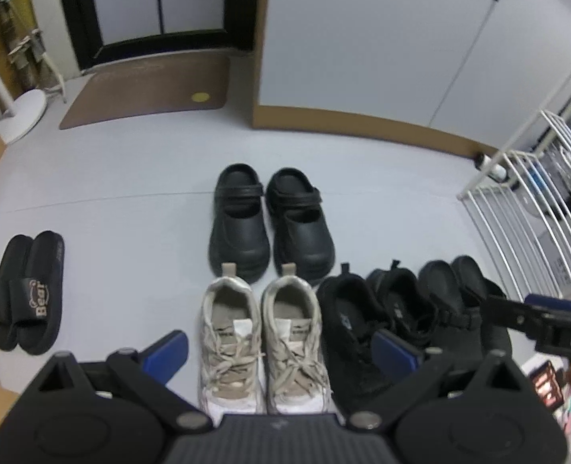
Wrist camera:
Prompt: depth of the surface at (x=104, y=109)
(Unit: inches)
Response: approximately 30.5 in

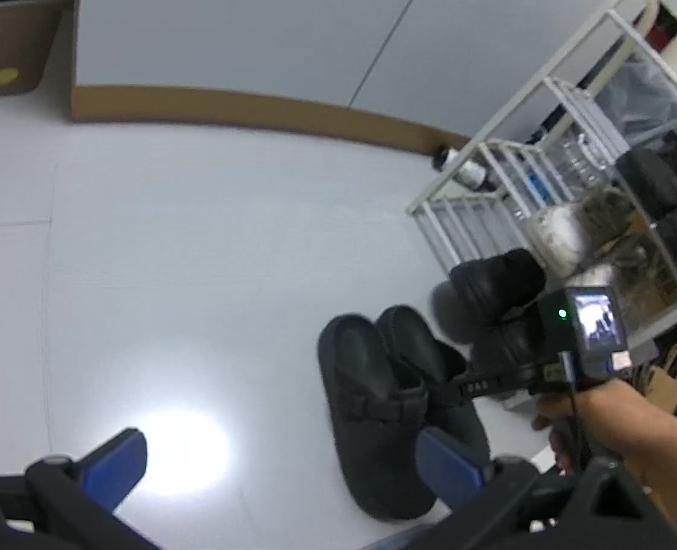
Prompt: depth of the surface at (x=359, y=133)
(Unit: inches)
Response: approximately 34.9 in

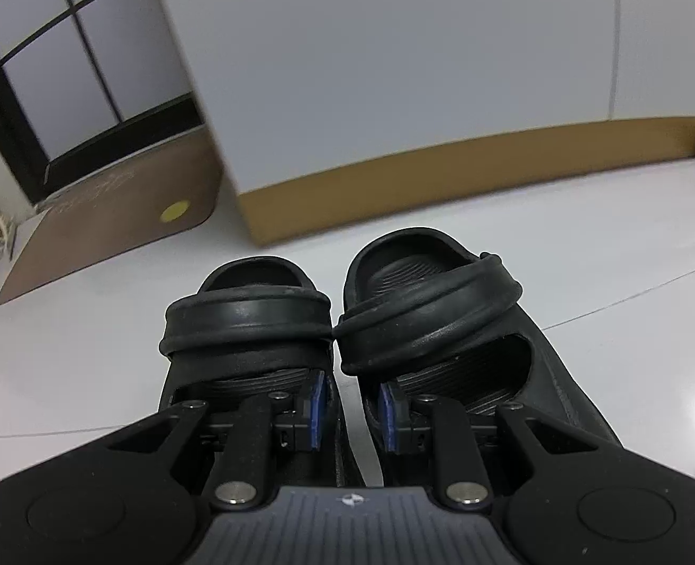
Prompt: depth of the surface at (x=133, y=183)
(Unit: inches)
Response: approximately 29.8 in

